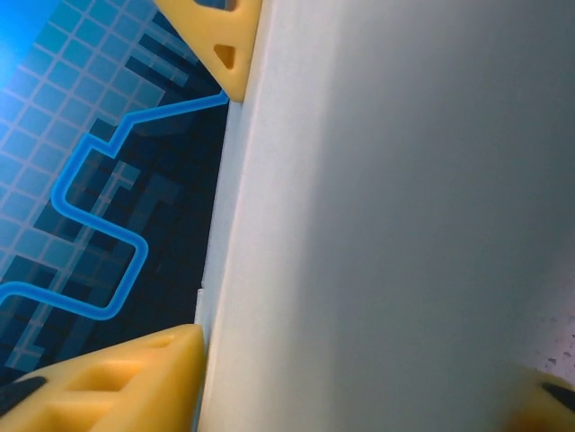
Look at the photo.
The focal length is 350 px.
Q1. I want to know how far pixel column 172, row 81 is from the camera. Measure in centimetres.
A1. Roughly 54.7 centimetres

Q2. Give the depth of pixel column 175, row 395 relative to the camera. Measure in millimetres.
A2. Roughly 71 millimetres

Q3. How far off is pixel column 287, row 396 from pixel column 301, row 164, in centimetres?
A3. Roughly 4.4 centimetres

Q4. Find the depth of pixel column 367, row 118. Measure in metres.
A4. Roughly 0.066 metres

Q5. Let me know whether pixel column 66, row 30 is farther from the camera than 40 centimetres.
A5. Yes

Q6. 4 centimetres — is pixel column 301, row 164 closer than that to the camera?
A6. No

